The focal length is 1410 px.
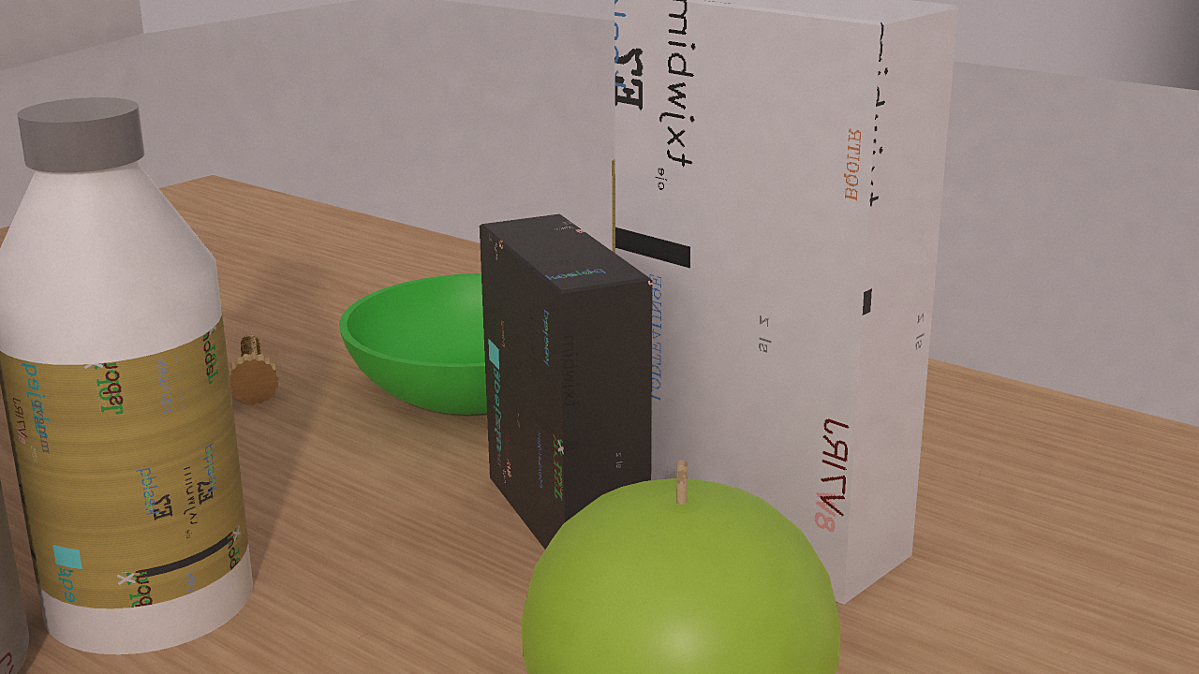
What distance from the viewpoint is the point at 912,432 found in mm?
419

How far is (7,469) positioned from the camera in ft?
1.64

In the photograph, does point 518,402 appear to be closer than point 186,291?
No

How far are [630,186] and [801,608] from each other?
15.7 centimetres

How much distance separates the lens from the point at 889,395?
15.83 inches

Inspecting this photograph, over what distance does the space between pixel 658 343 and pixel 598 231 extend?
259.4cm

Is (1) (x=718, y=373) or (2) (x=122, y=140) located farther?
(1) (x=718, y=373)

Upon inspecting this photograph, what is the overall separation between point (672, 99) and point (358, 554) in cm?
17.2

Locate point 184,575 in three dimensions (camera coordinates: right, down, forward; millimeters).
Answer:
(-116, 66, 392)

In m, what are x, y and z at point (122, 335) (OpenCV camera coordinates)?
(-0.123, 0.000, 0.362)

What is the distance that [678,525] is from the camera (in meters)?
0.32

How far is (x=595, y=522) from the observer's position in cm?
32.7

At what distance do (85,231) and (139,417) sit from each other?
5.1 centimetres

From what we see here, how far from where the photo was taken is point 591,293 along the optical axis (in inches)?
15.70

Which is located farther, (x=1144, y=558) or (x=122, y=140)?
(x=1144, y=558)

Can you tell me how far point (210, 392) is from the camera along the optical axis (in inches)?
15.20

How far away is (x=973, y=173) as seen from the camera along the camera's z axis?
3.43 meters

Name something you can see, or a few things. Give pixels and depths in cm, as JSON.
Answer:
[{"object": "bottle", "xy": [118, 393], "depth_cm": 36.6}]
